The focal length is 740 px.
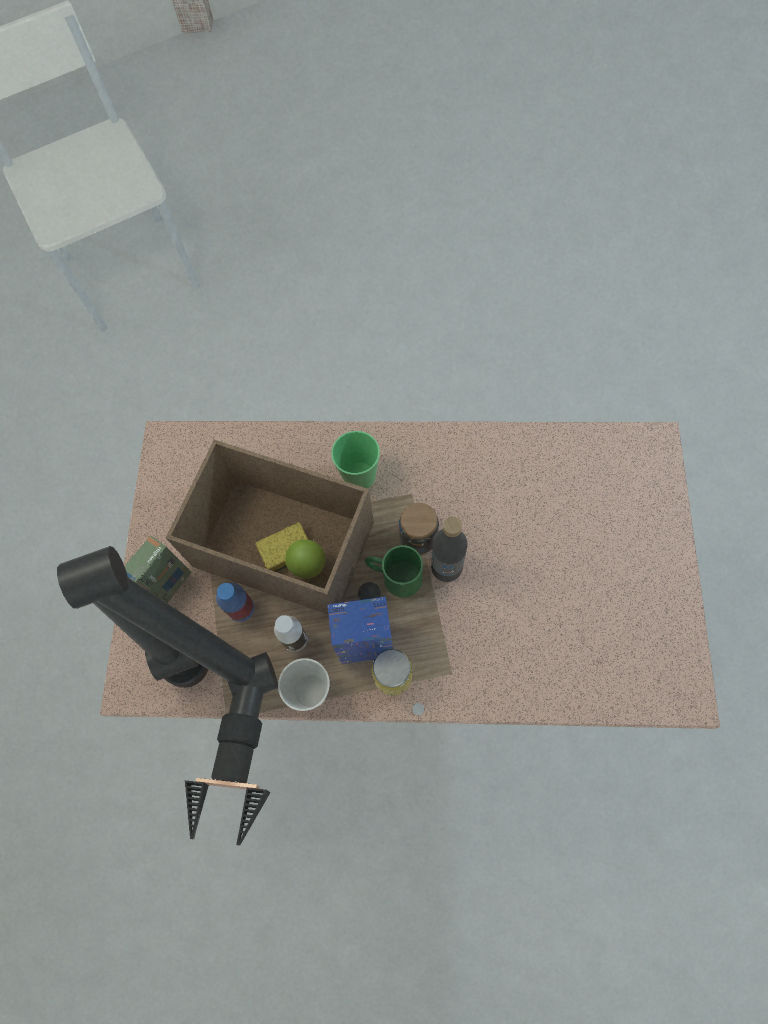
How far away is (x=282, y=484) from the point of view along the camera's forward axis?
140.3 centimetres

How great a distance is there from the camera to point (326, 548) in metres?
1.425

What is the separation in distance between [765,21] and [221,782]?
3.814m

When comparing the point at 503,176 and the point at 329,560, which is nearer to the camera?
the point at 329,560

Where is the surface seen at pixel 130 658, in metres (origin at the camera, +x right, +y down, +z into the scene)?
(-0.470, 0.271, 1.365)

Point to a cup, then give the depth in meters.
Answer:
(356, 458), 1.475 meters

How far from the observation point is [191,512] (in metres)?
1.321

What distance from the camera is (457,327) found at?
2704 mm

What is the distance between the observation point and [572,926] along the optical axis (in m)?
1.993

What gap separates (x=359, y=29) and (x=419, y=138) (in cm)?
71.1

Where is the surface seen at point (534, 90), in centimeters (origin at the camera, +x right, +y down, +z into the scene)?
(63.8, -178.6, 312.2)

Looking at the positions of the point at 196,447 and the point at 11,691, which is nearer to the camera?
the point at 196,447

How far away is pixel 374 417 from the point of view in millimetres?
2581

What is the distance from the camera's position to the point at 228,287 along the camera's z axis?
280.9 centimetres

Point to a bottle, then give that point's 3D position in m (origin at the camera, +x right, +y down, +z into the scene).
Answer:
[449,551], at (0.111, 0.067, 1.249)

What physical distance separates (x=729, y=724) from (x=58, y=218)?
2.597 m

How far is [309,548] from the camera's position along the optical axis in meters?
1.329

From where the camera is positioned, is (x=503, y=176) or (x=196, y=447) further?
(x=503, y=176)

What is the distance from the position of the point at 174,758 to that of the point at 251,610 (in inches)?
41.56
